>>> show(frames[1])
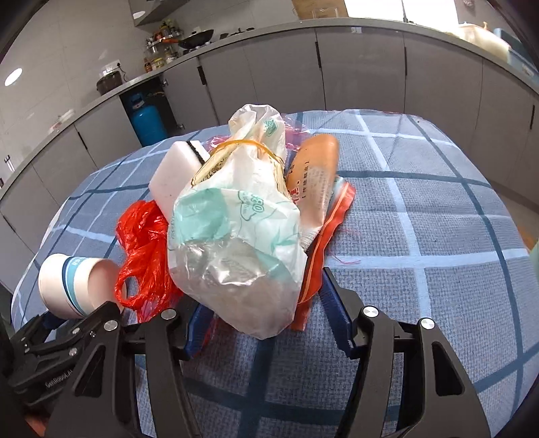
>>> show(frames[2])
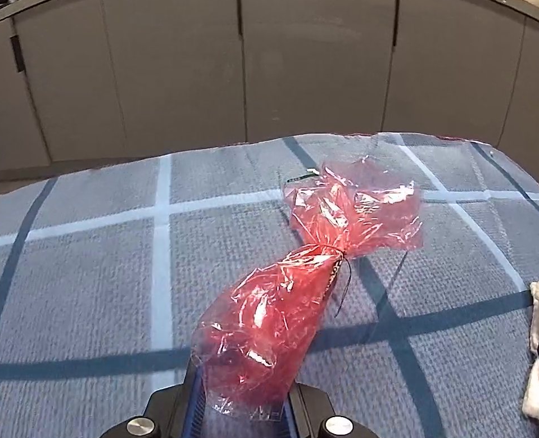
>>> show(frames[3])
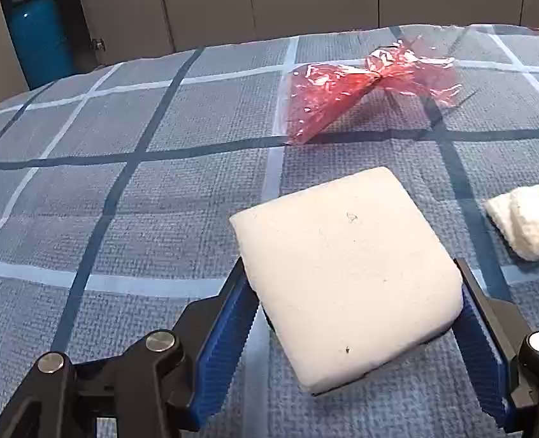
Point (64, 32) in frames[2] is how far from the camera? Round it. Somewhere near 0.90 metres.
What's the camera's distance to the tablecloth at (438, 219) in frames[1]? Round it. Around 0.14 metres.
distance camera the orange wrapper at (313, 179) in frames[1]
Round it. 0.14 metres from the camera.
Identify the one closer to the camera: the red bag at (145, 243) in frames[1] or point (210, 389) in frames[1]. point (210, 389) in frames[1]
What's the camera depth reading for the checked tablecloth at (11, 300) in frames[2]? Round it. I'd say 0.15 metres.
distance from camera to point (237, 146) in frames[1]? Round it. The camera is 0.10 metres from point (237, 146) in frames[1].
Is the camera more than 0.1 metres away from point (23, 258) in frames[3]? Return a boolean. True
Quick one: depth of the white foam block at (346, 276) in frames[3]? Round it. 0.10 metres.
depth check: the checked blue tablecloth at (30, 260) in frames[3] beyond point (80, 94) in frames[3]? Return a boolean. False
